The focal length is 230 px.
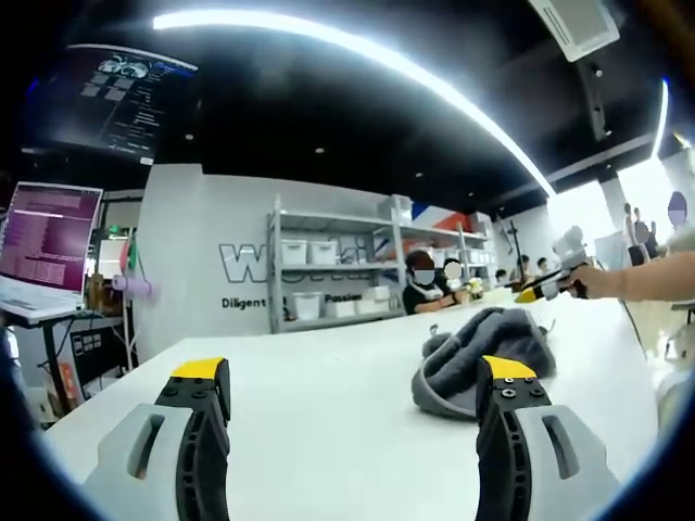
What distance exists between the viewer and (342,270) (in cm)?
314.7

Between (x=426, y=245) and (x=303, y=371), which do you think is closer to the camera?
(x=303, y=371)

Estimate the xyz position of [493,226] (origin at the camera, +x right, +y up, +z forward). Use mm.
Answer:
(3582, 846, 4967)

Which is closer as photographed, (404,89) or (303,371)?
(303,371)

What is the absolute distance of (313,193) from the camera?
318.2 centimetres

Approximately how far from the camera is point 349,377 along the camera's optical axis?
0.38 metres

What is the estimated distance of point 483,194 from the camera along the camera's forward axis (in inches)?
160.34

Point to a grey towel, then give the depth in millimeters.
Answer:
(491, 345), 268 millimeters

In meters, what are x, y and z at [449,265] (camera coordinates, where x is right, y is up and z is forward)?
(1.188, -0.066, 2.626)

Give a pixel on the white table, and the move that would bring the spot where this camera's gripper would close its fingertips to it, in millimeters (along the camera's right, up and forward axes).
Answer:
[315,369], offset (-71, -177, 312)

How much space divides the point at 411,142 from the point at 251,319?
9.724ft

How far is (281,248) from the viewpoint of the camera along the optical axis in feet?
7.17

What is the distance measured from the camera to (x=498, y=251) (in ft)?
15.55

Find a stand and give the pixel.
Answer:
(52, 353)

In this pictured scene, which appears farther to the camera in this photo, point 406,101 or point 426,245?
point 426,245

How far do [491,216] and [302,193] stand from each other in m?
4.81

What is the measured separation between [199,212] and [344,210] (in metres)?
2.05

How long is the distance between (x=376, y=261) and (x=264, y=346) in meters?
2.83

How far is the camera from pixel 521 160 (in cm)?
252.4

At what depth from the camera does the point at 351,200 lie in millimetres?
3483
